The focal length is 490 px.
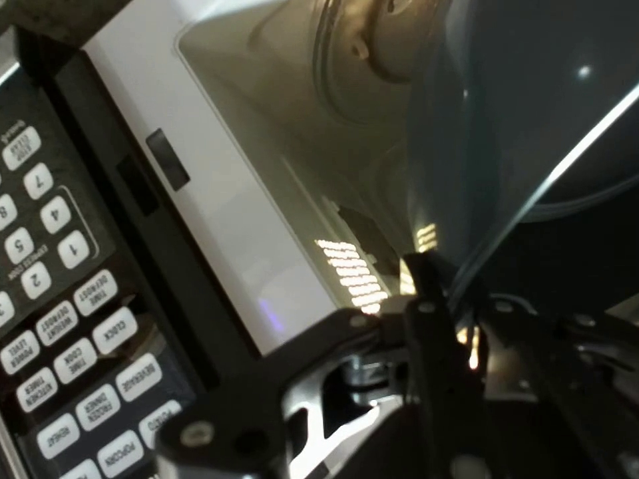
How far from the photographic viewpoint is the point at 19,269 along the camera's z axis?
0.626 ft

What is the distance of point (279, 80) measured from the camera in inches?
10.39

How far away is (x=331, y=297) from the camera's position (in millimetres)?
180

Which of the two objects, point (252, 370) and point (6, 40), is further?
point (6, 40)

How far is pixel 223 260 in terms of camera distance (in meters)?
0.193

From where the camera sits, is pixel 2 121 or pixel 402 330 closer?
pixel 402 330

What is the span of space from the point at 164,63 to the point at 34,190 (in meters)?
0.072

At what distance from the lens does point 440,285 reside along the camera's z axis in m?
0.148

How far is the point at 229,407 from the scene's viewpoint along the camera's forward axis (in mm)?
92

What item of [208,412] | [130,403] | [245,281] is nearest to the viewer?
[208,412]

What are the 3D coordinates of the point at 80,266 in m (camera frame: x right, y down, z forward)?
(-0.086, 0.010, 0.183)

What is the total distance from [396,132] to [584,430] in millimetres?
297

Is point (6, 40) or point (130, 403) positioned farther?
point (6, 40)

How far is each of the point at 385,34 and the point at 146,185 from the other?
0.564ft

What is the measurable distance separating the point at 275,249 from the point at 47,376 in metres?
0.092

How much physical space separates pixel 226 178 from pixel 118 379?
0.271ft

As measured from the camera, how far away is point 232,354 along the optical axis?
17.4 cm

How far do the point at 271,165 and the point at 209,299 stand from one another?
0.217 ft

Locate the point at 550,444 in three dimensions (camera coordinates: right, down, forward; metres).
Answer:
(0.040, 0.036, 0.082)

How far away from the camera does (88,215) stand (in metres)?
0.185

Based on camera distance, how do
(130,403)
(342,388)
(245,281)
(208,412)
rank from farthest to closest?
1. (245,281)
2. (130,403)
3. (342,388)
4. (208,412)

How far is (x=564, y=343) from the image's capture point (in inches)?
4.07

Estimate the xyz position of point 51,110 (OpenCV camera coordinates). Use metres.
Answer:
(-0.103, -0.050, 0.197)
